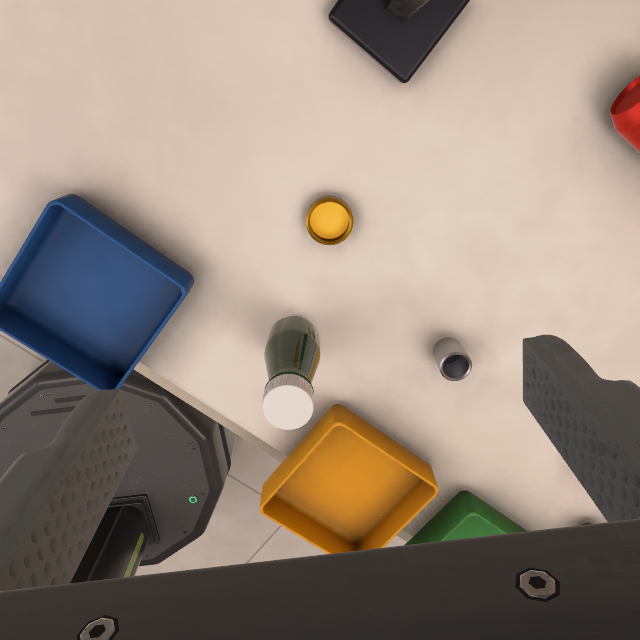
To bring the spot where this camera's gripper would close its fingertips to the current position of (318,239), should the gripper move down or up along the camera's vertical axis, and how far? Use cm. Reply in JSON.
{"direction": "up", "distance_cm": 8.2}

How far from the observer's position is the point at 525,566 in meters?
0.068

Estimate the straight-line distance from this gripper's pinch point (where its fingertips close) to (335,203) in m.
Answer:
0.300

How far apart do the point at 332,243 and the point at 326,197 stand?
0.035 metres

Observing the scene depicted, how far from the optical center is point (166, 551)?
1.318m

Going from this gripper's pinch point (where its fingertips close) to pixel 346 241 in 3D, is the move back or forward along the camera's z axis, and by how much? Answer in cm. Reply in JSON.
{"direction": "forward", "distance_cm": 29.3}

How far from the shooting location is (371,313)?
0.477 metres

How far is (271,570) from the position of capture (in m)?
0.072

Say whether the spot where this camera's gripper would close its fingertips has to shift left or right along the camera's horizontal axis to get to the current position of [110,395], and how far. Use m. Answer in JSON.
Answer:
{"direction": "left", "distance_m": 0.058}

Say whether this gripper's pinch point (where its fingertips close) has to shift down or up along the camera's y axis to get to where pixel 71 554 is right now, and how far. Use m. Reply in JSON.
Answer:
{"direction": "down", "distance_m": 0.028}

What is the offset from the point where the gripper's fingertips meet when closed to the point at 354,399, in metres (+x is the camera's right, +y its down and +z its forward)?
(0.029, 0.048, 0.343)

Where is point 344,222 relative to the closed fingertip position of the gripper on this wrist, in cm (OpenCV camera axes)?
(1.8, -9.6, 28.4)

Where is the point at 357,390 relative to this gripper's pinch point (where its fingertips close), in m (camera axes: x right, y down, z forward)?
(0.031, 0.040, 0.340)

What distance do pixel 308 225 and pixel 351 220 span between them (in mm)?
33

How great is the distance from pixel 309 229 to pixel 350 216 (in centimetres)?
3.2

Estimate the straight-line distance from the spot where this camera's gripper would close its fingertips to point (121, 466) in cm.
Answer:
5.7

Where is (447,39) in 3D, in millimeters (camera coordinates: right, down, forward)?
(89, -196, 405)

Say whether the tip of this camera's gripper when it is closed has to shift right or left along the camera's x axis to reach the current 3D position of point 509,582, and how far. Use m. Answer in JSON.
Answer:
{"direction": "right", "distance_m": 0.021}

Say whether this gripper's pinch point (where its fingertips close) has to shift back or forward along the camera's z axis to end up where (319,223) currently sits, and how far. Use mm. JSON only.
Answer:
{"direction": "forward", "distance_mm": 285}

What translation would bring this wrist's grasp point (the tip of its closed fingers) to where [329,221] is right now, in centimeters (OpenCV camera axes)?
(0.6, -9.7, 28.4)
